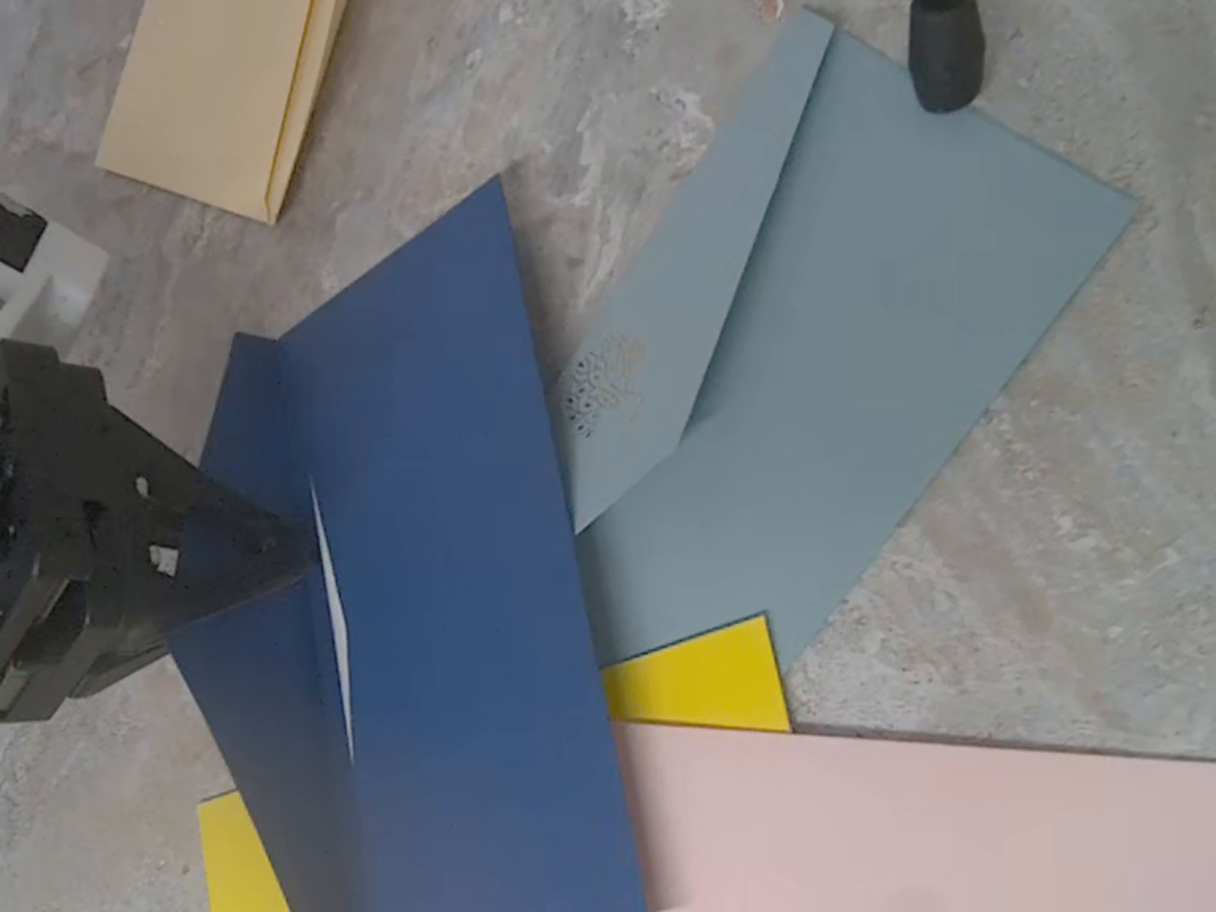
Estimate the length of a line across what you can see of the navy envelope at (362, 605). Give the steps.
Real size ≈ 13.0 cm
Opposite edges: (170, 644), (575, 563)
Size in the image = √((575 − 170)² + (644 − 563)²) = 413 px
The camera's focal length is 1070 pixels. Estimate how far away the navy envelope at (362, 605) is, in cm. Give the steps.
Distance from the camera = focal length × real size / size in the image = 1070 × 13.0 / 413 = 33.7 cm
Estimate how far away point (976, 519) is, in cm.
27.3
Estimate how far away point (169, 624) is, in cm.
32.0
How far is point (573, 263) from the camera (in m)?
0.339
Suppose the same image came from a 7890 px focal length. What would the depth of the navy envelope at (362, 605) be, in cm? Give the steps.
Distance from the camera = focal length × real size / size in the image = 7890 × 13.0 / 413 = 248.4 cm
